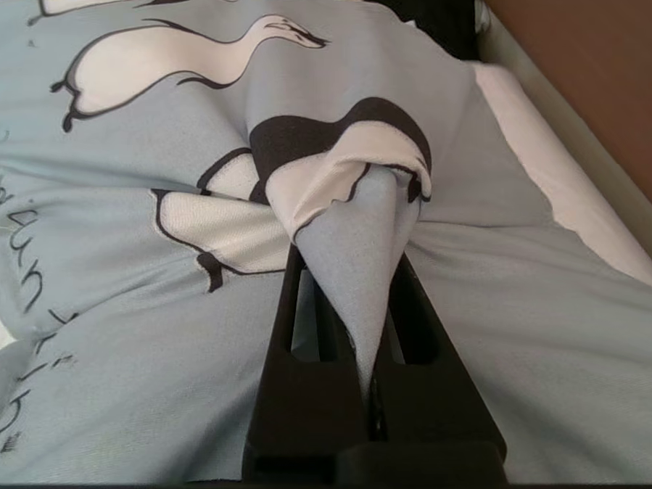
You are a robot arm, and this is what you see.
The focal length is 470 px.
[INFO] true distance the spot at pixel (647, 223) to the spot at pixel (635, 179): 7.4 cm.
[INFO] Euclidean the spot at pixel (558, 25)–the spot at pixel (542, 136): 21.2 cm.
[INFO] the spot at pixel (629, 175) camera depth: 77.4 cm.
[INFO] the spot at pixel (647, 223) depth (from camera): 74.9 cm.
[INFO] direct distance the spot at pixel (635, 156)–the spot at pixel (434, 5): 61.7 cm.
